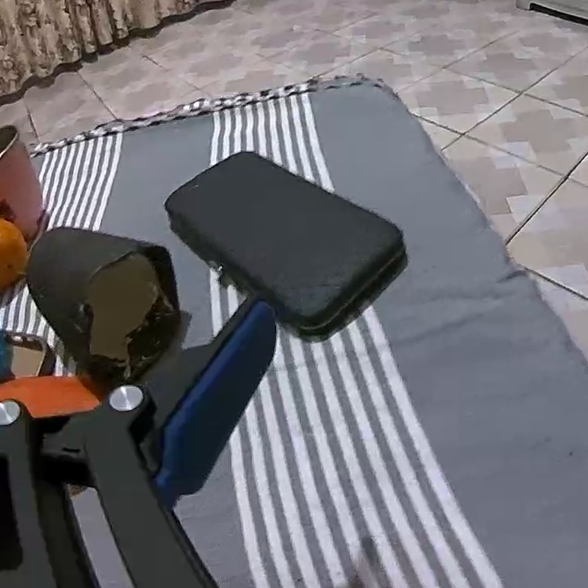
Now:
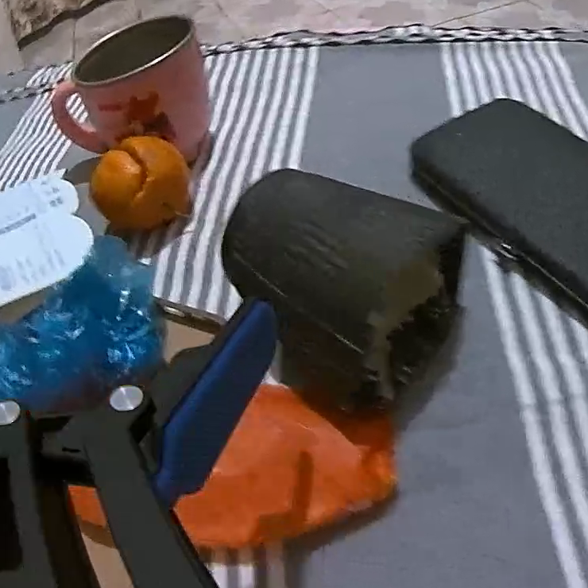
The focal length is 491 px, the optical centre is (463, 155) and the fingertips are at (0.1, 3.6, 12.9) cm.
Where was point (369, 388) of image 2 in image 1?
[119, 372]
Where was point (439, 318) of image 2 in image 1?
[161, 320]
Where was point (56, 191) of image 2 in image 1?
out of view
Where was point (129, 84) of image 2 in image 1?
out of view
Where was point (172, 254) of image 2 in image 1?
[18, 301]
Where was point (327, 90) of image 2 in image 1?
[127, 166]
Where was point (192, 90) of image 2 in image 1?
[23, 181]
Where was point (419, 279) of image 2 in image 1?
[138, 292]
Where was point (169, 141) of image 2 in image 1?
[10, 221]
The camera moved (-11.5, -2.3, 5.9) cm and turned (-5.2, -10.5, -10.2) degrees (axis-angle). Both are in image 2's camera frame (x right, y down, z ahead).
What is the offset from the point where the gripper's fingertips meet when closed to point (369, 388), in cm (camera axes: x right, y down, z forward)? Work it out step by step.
Same point in image 1: (119, 372)
Lens distortion: too large to triangulate
Depth by eye ≈ 14.2 cm
Right of the camera ≈ -3.0 cm
Down from the camera ≈ 7.4 cm
Offset = (right, down, depth) - fingertips = (-3.0, 7.4, 14.2) - (0.1, 3.6, 12.9) = (-3.1, 3.8, 1.3) cm
Would the fingertips close on that exact spot? no
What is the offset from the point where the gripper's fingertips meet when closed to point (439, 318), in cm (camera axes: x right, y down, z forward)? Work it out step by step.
Same point in image 1: (161, 320)
Lens distortion: too large to triangulate
Depth by eye ≈ 18.2 cm
Right of the camera ≈ -1.0 cm
Down from the camera ≈ 6.3 cm
Offset = (right, down, depth) - fingertips = (-1.0, 6.3, 18.2) - (0.1, 3.6, 12.9) = (-1.1, 2.7, 5.3) cm
Would the fingertips close on that exact spot? no
